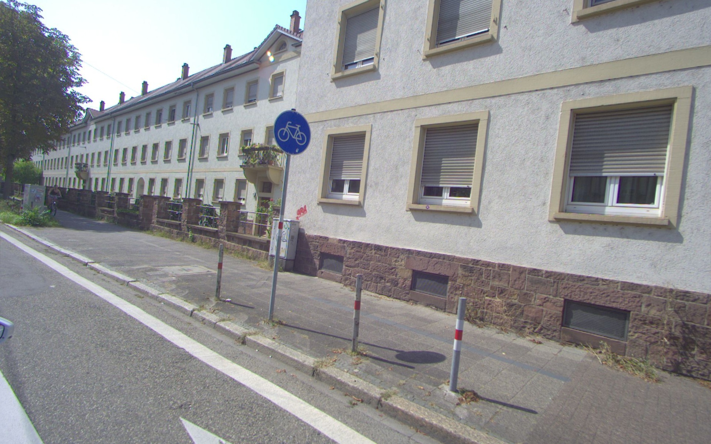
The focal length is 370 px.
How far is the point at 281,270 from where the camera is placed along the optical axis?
30.2ft

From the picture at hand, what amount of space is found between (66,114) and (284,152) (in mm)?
20279

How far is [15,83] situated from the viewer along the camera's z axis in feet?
57.4

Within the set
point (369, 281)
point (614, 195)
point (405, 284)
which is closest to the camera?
point (614, 195)

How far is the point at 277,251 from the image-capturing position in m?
9.58

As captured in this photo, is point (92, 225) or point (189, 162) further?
point (189, 162)

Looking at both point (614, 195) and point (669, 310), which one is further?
point (614, 195)

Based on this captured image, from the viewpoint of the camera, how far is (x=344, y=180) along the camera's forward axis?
9.29 m

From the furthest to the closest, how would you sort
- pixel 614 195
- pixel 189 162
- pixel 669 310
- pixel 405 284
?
pixel 189 162 → pixel 405 284 → pixel 614 195 → pixel 669 310

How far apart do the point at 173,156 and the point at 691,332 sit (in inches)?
1266

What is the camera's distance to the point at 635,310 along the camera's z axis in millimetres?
4951

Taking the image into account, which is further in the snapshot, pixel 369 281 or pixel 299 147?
pixel 369 281

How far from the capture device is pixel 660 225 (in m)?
4.87

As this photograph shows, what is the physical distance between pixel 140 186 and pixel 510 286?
3714cm

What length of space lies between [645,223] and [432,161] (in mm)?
3614

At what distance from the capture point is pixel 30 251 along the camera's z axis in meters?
9.02

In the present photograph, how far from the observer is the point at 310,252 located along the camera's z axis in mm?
9232

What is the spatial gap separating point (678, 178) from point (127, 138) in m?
43.4

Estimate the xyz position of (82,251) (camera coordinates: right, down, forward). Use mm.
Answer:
(-7321, 497, 9750)

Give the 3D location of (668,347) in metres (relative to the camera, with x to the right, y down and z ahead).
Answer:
(4.01, 1.43, 4.70)

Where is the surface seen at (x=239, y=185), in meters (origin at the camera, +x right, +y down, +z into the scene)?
(-7.42, -2.80, 23.06)

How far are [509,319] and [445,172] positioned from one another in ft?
9.44

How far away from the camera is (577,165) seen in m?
5.71
